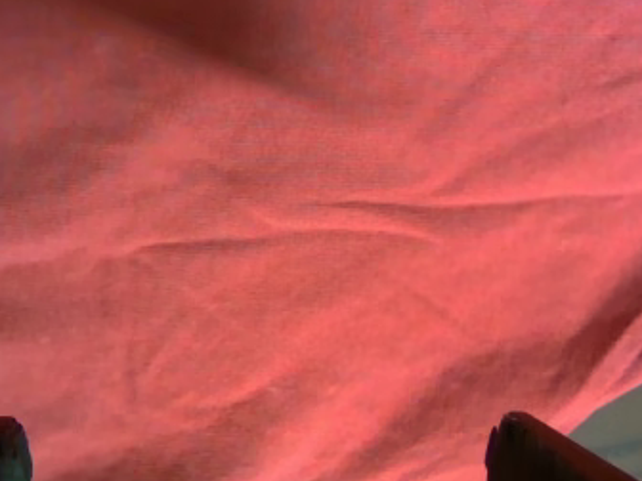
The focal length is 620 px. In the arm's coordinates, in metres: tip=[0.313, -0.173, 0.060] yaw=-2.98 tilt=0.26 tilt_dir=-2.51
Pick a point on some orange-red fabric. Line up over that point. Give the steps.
Orange-red fabric: pixel (245, 178)
Where the gripper would land: (193, 268)
Gap right in the image ≈ 0.014 m
Gap up in the image ≈ 0.023 m
Image right, in the arm's axes = (cos(yaw), sin(yaw)) = (cos(-2.98), sin(-2.98)) = (-0.987, -0.161)
Image up, in the arm's axes = (-sin(yaw), cos(yaw)) = (0.161, -0.987)
Move = gap right × image right + gap up × image up = 0.014 × (-0.987, -0.161) + 0.023 × (0.161, -0.987) = (-0.010, -0.025) m
Goal = tip + move = (0.313, -0.173) + (-0.010, -0.025) = (0.303, -0.198) m
Length of the move = √((-0.010)² + (-0.025)²) = 0.027 m
Already lined up (within 0.02 m)? 0.027 ≥ 0.02, so no
